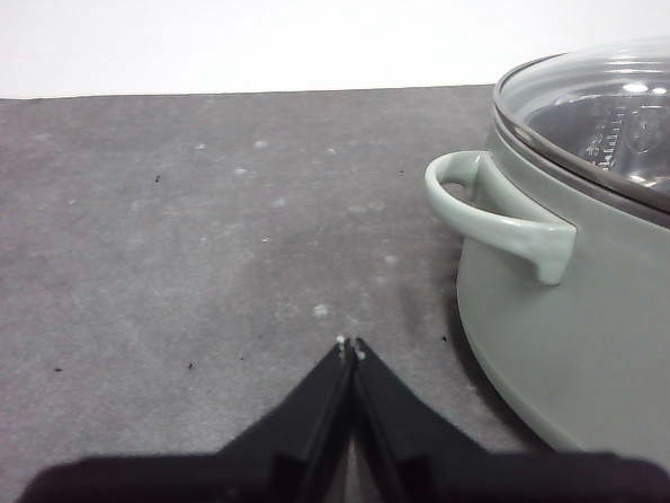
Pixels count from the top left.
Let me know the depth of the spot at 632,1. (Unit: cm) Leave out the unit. 68.7
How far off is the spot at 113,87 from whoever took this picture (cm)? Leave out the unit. 71.9
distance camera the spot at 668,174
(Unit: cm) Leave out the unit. 30.9
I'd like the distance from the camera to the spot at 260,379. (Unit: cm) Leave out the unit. 28.4
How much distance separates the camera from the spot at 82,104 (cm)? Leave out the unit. 69.6
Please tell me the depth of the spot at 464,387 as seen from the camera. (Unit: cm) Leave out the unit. 27.6
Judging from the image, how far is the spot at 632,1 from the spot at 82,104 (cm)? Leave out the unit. 75.5
